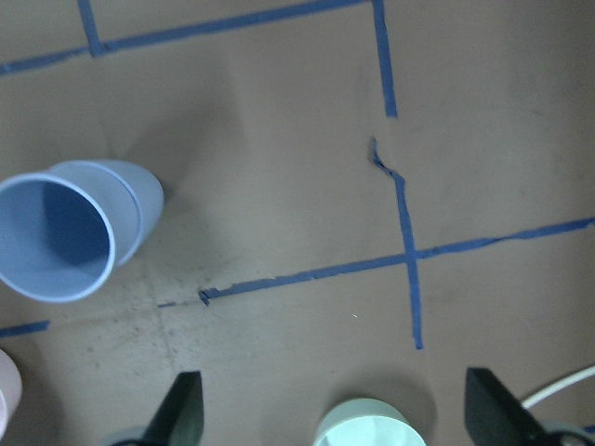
Tell me how far into the scene the point at 400,207 sits, measured from the camera. Measure in millimeters.
=> 400
How far would I have to move to get from the point at 91,431 to the point at 235,267 in a straight line, in millimeters?
=> 240
How far apart, point to point, are the point at 99,385 and the point at 400,207, in millimeters?
=> 348
Which sits in front relative to the camera, the point at 91,431 or the point at 438,71?
=> point at 438,71
